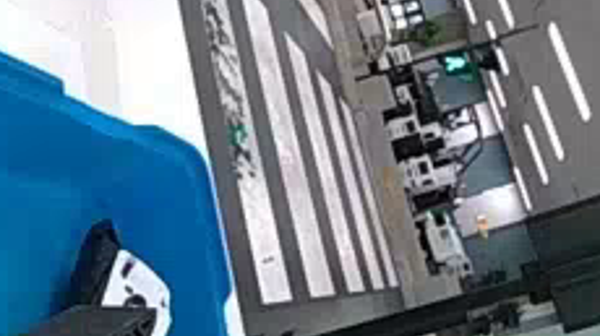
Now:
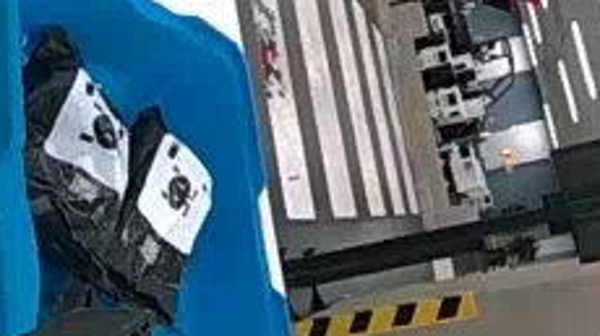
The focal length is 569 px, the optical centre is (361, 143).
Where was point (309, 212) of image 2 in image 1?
[285, 294]
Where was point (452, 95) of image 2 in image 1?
[423, 163]
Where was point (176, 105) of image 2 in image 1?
[133, 213]
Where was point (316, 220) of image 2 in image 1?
[293, 301]
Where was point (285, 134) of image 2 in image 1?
[257, 215]
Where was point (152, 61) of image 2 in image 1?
[108, 172]
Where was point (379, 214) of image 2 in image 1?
[358, 290]
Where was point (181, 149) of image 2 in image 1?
[136, 265]
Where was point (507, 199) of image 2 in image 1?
[486, 265]
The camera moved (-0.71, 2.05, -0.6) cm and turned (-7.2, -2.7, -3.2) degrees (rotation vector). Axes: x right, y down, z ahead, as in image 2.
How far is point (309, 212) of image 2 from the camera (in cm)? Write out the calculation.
In image 1: (285, 294)
Lens distortion: small
Corrected for the turn = (285, 294) rotated by (7.2, 2.7, 3.2) degrees = (308, 215)
Shift in y = 215 - 212 = 3 px, too small to triangulate
Depth by eye ≈ 299.4 cm
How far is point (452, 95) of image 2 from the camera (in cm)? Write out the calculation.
In image 1: (423, 163)
Lens distortion: small
Corrected for the turn = (423, 163) rotated by (7.2, 2.7, 3.2) degrees = (451, 96)
Shift in x = 451 - 452 = -1 px, too small to triangulate
Depth by eye ≈ 941.5 cm
